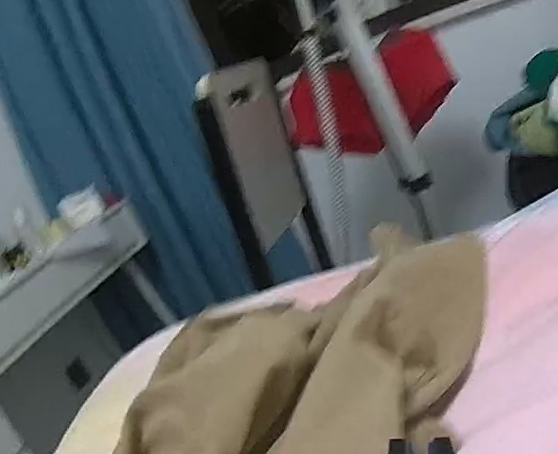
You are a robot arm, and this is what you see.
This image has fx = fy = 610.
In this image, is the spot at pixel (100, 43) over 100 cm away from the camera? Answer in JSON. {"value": true}
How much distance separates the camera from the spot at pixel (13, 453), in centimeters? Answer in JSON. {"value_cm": 138}
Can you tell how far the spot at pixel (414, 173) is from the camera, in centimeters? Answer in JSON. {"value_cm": 118}
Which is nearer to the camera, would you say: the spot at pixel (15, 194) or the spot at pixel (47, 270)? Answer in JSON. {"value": "spot at pixel (47, 270)"}
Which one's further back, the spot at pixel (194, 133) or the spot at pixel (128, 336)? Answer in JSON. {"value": "spot at pixel (128, 336)"}
